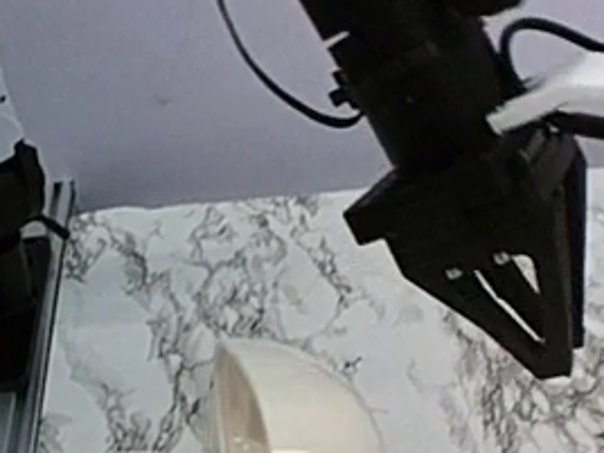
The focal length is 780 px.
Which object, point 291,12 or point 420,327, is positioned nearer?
point 420,327

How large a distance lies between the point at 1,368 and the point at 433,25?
1.326ft

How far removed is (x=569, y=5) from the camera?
79.3 centimetres

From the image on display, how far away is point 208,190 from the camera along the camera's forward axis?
0.81 m

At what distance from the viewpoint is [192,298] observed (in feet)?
2.01

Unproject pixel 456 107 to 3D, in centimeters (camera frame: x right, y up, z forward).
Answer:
(5.4, 4.1, 26.6)

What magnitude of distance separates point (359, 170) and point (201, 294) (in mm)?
286

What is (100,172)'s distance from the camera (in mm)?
780

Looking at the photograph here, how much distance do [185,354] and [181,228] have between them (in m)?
0.18

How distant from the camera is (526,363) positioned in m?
0.30

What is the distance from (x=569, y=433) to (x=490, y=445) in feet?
0.19

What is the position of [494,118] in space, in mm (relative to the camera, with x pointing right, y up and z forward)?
(68, 37, 267)

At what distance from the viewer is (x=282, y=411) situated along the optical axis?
0.296ft

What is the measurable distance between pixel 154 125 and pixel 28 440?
38.3 cm

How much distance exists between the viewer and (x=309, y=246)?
68.2 centimetres

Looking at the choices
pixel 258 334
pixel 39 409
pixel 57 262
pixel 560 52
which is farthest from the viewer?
pixel 560 52

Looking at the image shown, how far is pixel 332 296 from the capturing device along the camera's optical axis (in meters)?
0.62

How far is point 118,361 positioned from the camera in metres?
0.55

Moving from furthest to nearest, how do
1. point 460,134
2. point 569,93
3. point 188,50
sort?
point 188,50 → point 460,134 → point 569,93

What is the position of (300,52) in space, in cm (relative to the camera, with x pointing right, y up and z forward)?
(0.2, 17.1, 76.4)

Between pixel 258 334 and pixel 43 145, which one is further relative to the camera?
pixel 43 145

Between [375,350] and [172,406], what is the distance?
6.02 inches
